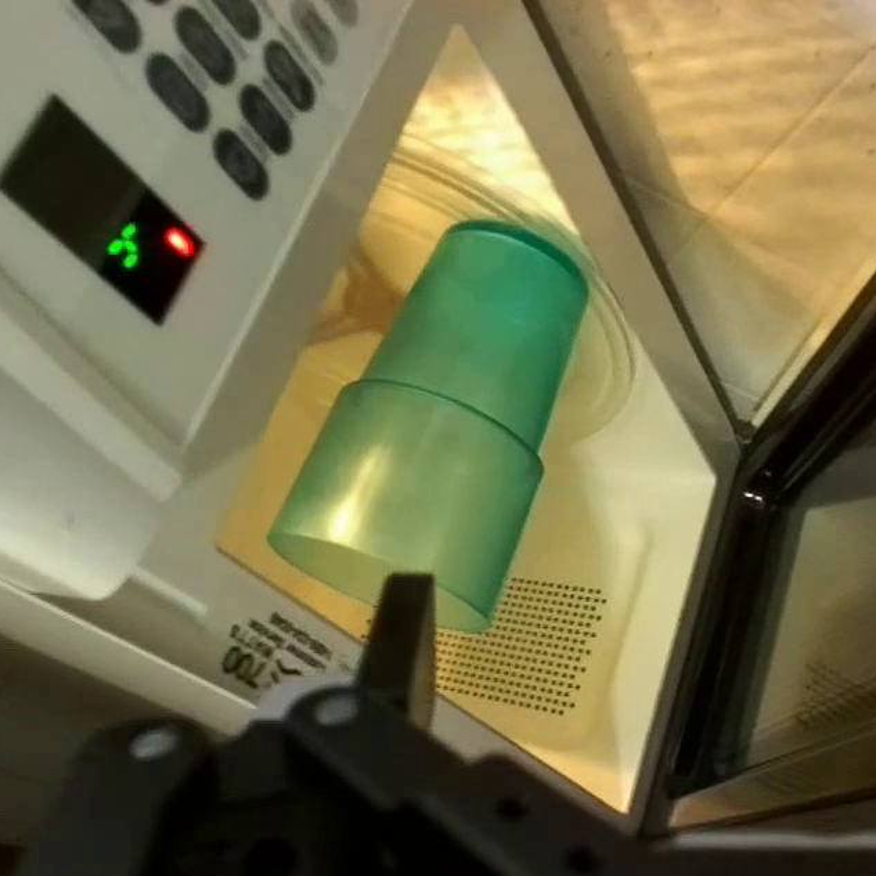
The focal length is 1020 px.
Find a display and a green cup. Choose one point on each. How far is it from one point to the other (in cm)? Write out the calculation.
Display: pixel (104, 209), depth: about 17.3 cm
Green cup: pixel (461, 417), depth: about 34.5 cm
Offset across the image: about 5.7 cm
Depth offset = 34.5 - 17.3 = 17.2 cm
Total distance = sqrt(offset across the image^2 + depth offset^2) = sqrt(5.7^2 + 17.2^2) = 18.1 cm
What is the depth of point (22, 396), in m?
0.16
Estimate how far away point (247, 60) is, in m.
0.20
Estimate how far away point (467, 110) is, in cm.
33.7
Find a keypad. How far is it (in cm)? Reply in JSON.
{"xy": [175, 94], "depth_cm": 18.5}
